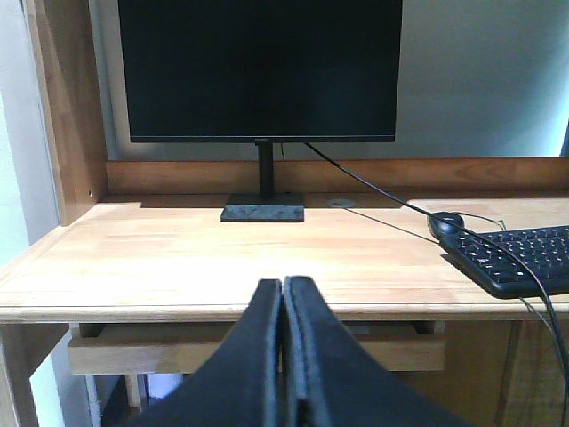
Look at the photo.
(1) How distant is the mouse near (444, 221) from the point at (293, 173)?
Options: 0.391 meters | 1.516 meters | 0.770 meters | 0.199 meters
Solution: 0.391 meters
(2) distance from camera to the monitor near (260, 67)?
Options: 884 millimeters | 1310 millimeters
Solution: 884 millimeters
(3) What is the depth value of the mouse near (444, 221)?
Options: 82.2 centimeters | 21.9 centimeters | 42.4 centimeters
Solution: 82.2 centimeters
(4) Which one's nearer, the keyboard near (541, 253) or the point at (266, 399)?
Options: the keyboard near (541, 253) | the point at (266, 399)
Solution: the point at (266, 399)
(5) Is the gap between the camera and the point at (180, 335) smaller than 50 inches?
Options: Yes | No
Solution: Yes
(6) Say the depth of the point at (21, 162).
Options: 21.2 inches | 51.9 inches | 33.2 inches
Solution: 33.2 inches
